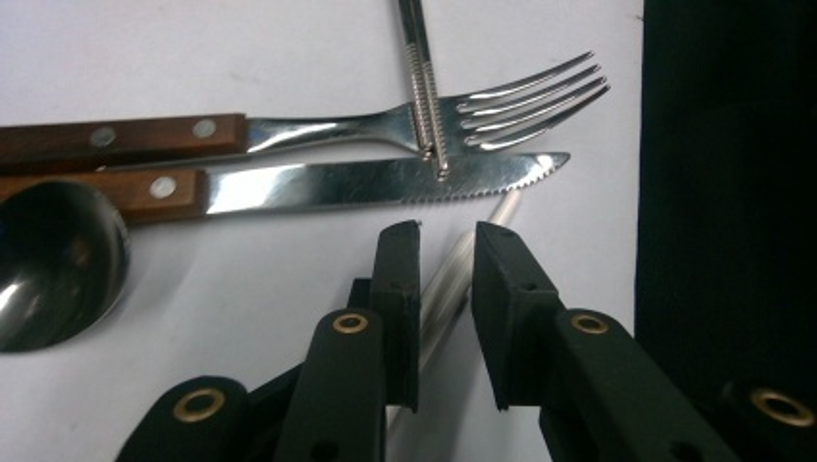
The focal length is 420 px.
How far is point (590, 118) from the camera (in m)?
0.139
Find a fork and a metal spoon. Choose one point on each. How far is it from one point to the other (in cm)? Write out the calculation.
Fork: pixel (492, 118), depth: about 13.3 cm
Metal spoon: pixel (64, 231), depth: about 9.4 cm
Gap in the image plane: about 11.1 cm
Depth gap = 13.3 - 9.4 = 3.9 cm
Straight-line distance = sqrt(gap in the image plane^2 + depth gap^2) = sqrt(11.1^2 + 3.9^2) = 11.8 cm
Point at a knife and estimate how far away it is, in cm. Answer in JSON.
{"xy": [178, 193], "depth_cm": 10.8}
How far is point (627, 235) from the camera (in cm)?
12.2
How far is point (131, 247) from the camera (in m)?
0.111
